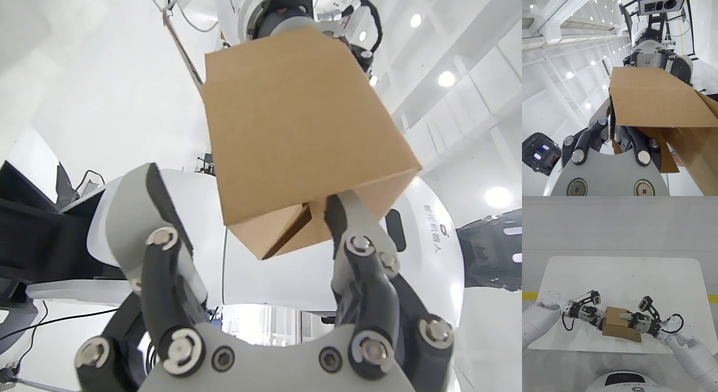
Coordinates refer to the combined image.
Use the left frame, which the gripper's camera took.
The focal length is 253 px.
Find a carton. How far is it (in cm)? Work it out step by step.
Location: (295, 125)
Edge pixels: (214, 163), (385, 107)
Apparent size = sqrt((385 - 214)**2 + (163 - 107)**2) = 180 px
Real size ~ 8.4 cm
Distance = focal length * real size / apparent size = 253 * 8.4 / 180 = 11.8 cm
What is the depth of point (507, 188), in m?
3.790
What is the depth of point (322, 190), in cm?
10.5
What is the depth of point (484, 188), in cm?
412.8
